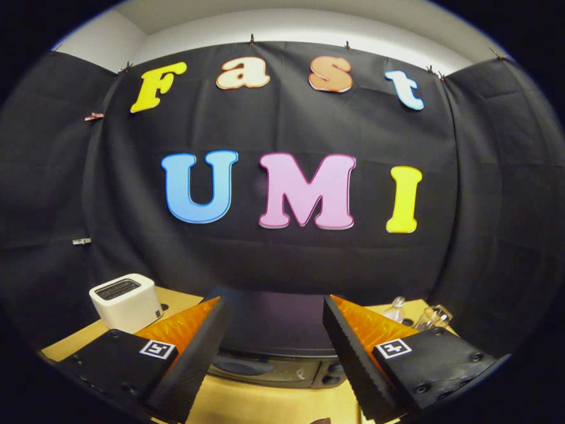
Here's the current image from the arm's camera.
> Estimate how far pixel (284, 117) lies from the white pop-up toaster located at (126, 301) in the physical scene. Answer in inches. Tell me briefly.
The distance from the white pop-up toaster located at (126, 301) to pixel (284, 117) is 31.5 in.
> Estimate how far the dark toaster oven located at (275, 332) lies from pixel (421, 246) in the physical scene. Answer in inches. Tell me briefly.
The distance from pixel (421, 246) to the dark toaster oven located at (275, 332) is 28.6 in.
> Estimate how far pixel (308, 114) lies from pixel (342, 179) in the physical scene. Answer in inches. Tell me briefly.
The distance from pixel (342, 179) to pixel (308, 114) is 11.2 in.
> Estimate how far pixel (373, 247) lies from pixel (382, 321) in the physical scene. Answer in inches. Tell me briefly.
The distance from pixel (382, 321) to pixel (373, 247) is 27.2 in.
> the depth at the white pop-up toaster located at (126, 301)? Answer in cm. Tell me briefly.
From the lens, the white pop-up toaster located at (126, 301) is about 36.2 cm away.
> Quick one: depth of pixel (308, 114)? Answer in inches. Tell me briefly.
Pixel (308, 114) is at a depth of 25.7 in.
